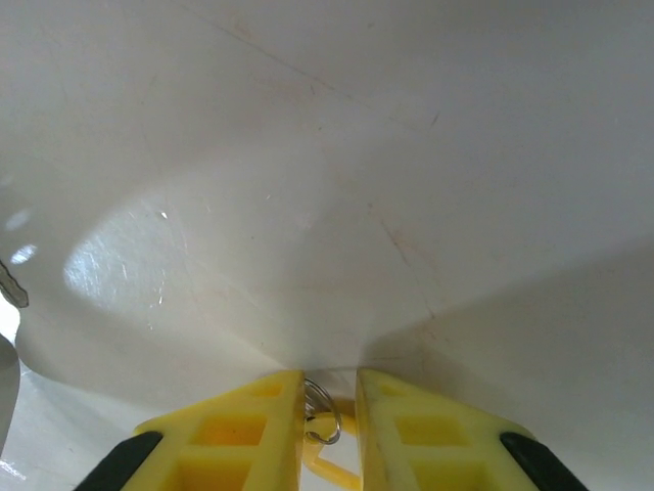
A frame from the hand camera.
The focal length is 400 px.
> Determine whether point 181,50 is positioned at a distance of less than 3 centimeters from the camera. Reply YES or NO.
NO
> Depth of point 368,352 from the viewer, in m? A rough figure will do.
It's about 0.09 meters away.
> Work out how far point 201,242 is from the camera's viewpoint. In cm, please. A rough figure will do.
That's 9 centimeters.
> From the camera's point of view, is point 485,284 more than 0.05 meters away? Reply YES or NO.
YES
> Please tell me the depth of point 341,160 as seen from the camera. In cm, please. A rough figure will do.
7 centimeters from the camera.
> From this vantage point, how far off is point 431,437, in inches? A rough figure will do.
That's 3 inches.
